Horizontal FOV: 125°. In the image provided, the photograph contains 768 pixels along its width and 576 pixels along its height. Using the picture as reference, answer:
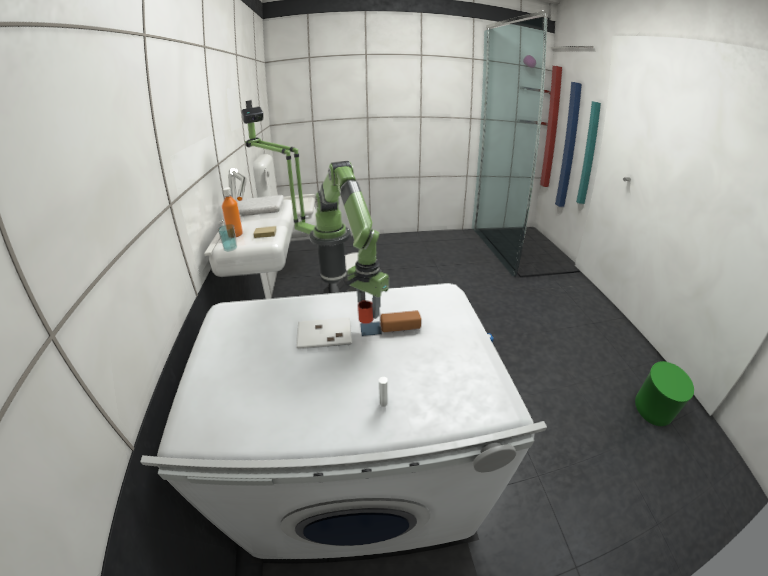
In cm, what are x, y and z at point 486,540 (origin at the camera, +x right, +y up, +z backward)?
(42.8, -105.4, -116.2)

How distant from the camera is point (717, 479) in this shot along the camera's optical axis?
3.643 feet

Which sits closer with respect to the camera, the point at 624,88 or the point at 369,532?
the point at 369,532

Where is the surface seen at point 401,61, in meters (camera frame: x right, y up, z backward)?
(0.157, 2.031, -2.703)

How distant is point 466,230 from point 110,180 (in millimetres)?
3431

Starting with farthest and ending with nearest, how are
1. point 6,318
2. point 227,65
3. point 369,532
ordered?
point 227,65
point 369,532
point 6,318

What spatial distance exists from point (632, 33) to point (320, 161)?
295.7 cm

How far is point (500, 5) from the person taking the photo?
244.1cm

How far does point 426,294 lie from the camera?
1.190 metres

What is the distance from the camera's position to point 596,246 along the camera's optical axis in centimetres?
266.7

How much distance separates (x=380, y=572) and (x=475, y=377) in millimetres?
930

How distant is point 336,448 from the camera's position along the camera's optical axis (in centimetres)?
70.2

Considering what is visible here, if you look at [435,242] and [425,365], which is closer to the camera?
[425,365]

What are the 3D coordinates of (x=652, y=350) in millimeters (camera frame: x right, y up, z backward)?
(1975, -460, -2034)

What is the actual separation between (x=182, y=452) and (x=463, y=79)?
3425mm

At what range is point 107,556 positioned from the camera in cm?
42.5

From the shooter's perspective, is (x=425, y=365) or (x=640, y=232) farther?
(x=640, y=232)

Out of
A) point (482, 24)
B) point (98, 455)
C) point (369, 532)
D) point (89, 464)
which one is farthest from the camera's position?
point (482, 24)

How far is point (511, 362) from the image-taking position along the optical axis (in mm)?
2054

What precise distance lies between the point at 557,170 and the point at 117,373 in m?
3.754

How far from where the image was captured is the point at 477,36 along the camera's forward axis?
102.99 inches

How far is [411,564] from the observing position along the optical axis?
1.084 m

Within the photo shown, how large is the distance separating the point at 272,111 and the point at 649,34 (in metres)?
3.180
